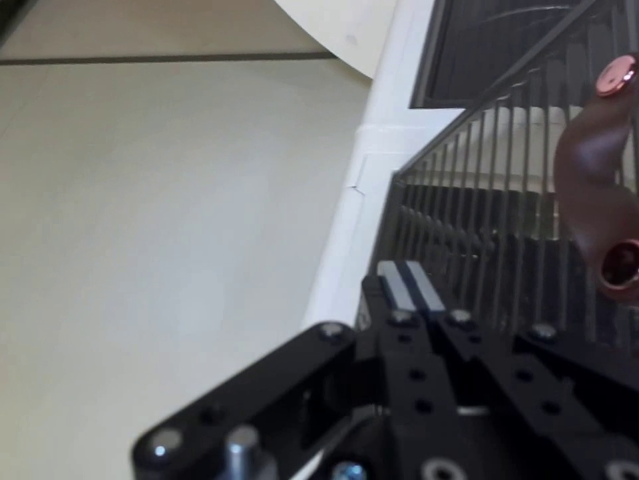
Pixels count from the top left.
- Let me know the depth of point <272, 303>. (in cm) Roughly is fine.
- I'd say 70 centimetres.
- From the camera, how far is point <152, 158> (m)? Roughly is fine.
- Around 0.93 metres.
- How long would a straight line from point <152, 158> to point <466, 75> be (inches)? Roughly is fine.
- I'd say 27 inches.
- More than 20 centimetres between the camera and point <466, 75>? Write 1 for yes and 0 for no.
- 1
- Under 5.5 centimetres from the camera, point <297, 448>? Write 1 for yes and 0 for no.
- 0
